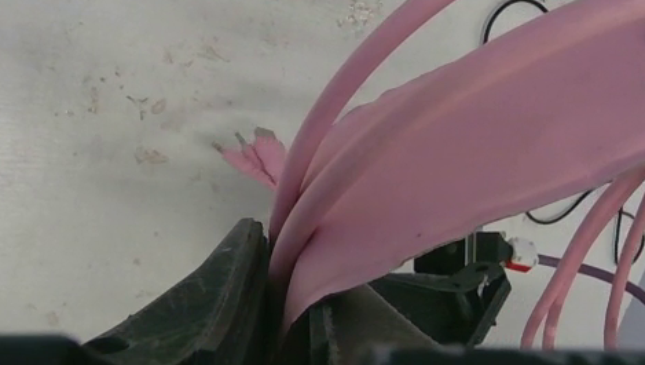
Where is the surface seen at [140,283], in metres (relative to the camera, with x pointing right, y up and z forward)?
(-0.124, -0.068, 0.404)

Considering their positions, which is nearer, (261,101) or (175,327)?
(175,327)

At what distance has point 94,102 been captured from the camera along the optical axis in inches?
13.57

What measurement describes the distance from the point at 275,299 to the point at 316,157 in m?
0.028

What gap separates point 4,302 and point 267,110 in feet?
0.670

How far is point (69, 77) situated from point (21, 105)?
0.030 meters

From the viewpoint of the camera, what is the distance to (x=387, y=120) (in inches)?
3.93

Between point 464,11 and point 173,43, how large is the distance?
0.744 feet

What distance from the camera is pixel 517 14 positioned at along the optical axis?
483 mm

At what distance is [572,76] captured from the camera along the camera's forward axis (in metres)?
0.088

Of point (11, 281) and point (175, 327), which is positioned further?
point (11, 281)

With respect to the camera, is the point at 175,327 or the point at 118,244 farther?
the point at 118,244

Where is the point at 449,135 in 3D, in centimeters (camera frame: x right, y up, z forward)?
(2.0, 0.7, 9.4)

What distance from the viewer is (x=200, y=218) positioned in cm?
40.8

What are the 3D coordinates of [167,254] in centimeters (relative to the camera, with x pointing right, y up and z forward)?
(-10.7, -4.9, 40.6)

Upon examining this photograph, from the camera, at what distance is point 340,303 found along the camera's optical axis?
9.3 centimetres

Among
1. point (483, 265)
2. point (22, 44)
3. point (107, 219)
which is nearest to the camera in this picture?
point (22, 44)

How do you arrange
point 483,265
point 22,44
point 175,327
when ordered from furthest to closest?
point 483,265, point 22,44, point 175,327

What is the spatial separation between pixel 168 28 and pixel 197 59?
0.027 m

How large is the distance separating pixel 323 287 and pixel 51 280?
330 millimetres

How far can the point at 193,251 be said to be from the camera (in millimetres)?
415

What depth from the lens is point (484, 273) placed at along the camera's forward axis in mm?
341

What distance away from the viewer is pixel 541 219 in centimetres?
59.5
